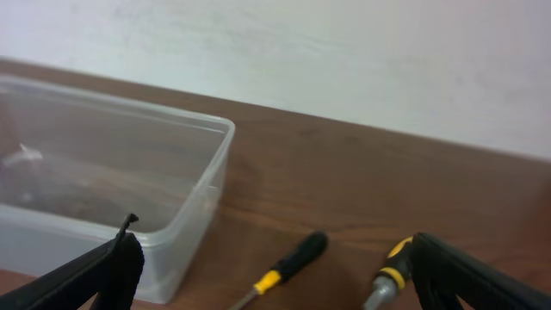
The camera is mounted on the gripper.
[request] I need to line up with the container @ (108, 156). How far sideways, in mm?
[reply] left: 213 millimeters
[request] I need to line up with the silver shaft @ (253, 293). How far sideways, in mm?
[reply] left: 18 millimeters
[request] The silver shaft @ (253, 293): how far above or below the gripper axis, as the wrist camera sees it, in mm?
[reply] down: 149 millimeters
